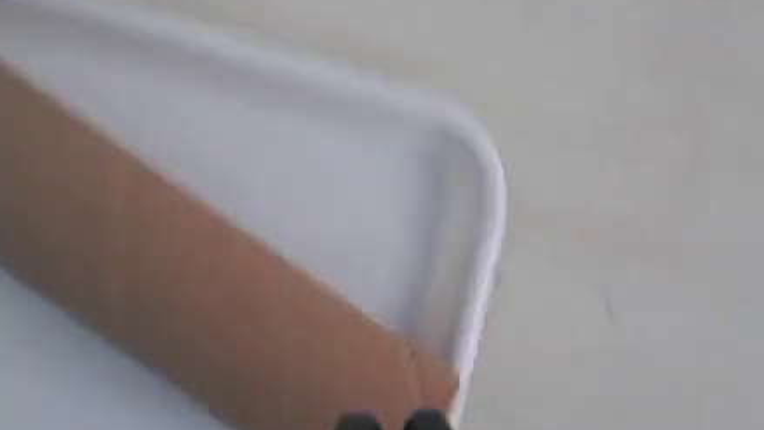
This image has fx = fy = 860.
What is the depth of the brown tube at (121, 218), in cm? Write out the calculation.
Physical size: about 4.7 cm
Edge pixels: (63, 305), (153, 172)
Size in pixels = sqrt((153 - 63)^2 + (305 - 172)^2) = 161 px
Distance = focal length * physical size / size in pixels = 860 * 4.7 / 161 = 25.1 cm
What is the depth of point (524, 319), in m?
0.293
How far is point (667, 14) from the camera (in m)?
0.290
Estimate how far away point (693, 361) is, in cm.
29.4
